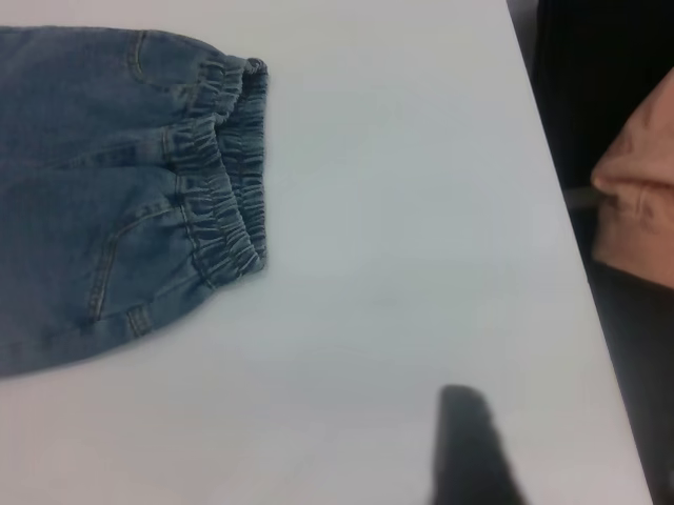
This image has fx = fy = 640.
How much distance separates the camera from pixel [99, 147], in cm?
approx. 52.6 cm

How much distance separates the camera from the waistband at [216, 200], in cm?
approx. 51.3 cm

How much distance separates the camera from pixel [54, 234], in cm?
approx. 49.7 cm

